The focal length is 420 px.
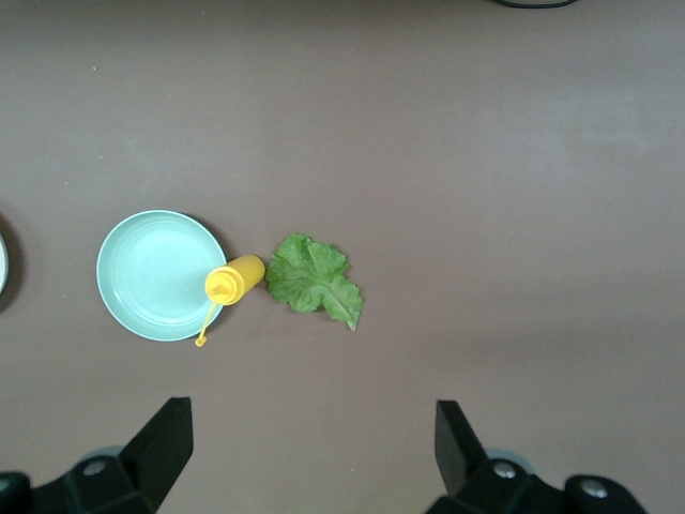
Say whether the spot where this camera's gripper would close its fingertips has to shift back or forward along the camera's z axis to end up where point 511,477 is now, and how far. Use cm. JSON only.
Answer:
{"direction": "back", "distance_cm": 6.3}

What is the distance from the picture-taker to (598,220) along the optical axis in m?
0.614

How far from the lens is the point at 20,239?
0.636 metres

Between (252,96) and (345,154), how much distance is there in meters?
0.159

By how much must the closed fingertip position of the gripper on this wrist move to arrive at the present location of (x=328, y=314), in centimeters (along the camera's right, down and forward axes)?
(-1.6, 2.6, 47.9)

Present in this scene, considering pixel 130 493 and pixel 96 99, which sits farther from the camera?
pixel 96 99

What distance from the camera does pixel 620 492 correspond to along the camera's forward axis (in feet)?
0.308

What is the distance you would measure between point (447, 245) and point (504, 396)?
0.261 m

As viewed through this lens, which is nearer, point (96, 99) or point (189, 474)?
point (96, 99)

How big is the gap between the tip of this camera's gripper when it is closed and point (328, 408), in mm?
533

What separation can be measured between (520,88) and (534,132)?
2.58 inches

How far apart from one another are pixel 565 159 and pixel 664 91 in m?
0.163

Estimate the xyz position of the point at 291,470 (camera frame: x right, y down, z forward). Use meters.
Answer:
(-0.089, 0.350, 0.682)

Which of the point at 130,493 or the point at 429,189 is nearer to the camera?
the point at 130,493

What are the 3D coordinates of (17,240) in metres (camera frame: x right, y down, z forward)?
(-0.509, -0.029, 0.637)

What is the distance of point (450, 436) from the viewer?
0.415 feet

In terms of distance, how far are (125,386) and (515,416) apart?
63.1 cm

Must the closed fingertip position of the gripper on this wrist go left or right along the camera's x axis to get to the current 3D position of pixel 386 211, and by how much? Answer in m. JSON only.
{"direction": "right", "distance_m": 0.073}

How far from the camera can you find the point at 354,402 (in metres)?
0.662

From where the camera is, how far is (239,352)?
65.5 centimetres

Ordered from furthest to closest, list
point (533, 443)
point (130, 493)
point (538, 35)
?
1. point (533, 443)
2. point (538, 35)
3. point (130, 493)

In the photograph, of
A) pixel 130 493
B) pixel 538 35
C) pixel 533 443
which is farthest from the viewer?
pixel 533 443

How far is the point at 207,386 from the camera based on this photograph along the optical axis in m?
0.664

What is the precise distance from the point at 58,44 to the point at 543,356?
2.830 ft

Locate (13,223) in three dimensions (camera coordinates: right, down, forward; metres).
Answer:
(-0.512, -0.055, 0.633)

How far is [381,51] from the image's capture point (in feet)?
1.924

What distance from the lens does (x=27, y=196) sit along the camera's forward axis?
2.058 feet
